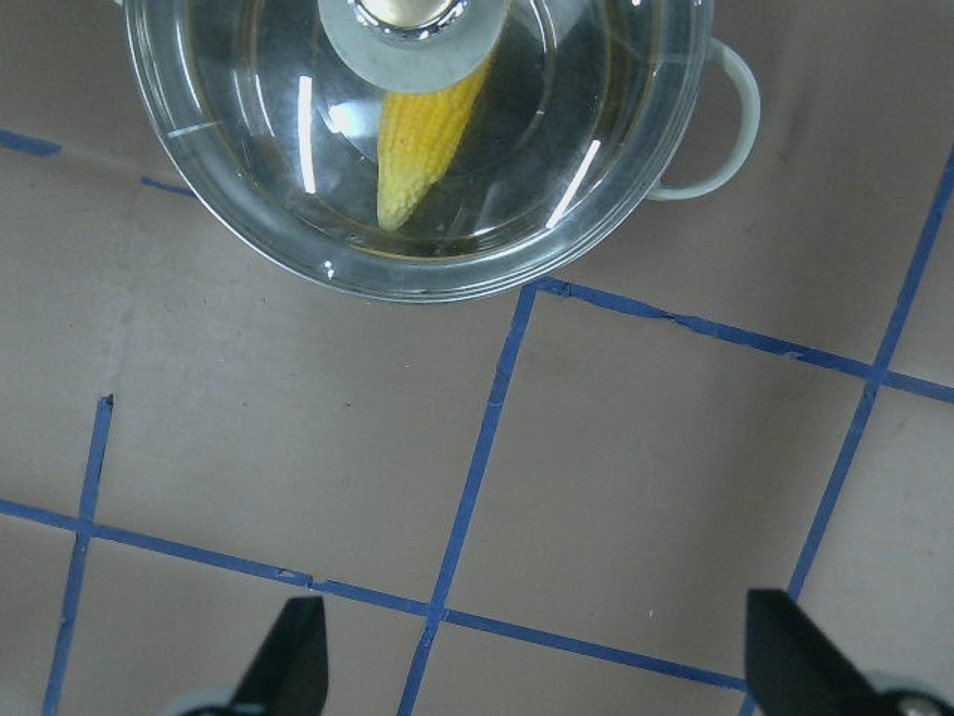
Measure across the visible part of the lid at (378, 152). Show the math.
Physical size ≈ 25.3 cm
Edges: (167, 152), (747, 152)
Size in pixels = 747 − 167 = 580 px
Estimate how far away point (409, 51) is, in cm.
25.1
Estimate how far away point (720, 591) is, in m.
0.481
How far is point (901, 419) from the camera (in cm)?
46.0
